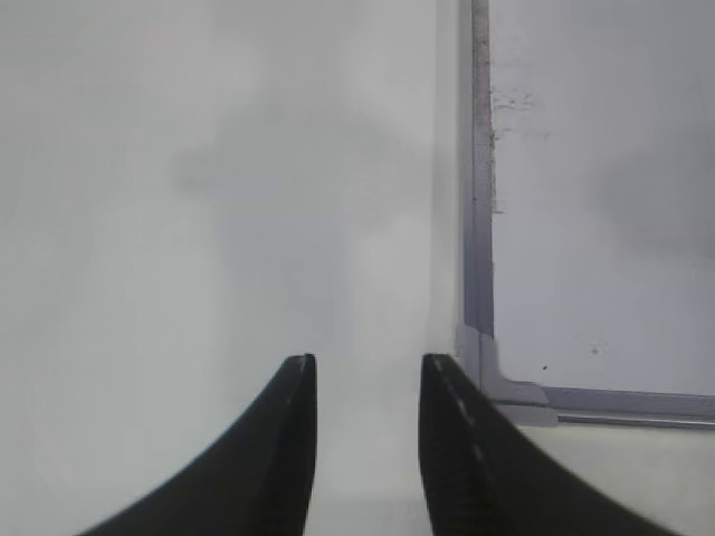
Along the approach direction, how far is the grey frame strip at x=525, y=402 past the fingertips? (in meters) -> 0.135
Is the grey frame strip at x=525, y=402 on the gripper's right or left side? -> right
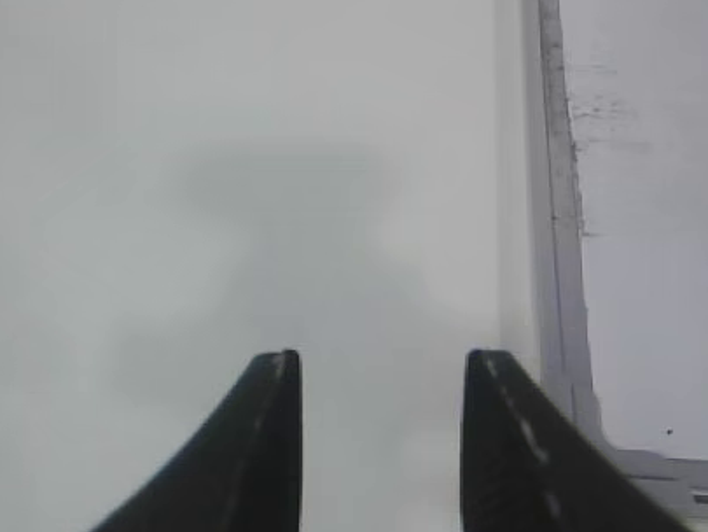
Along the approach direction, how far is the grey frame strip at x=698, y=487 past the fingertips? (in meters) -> 0.141
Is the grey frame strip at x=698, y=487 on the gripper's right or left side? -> right
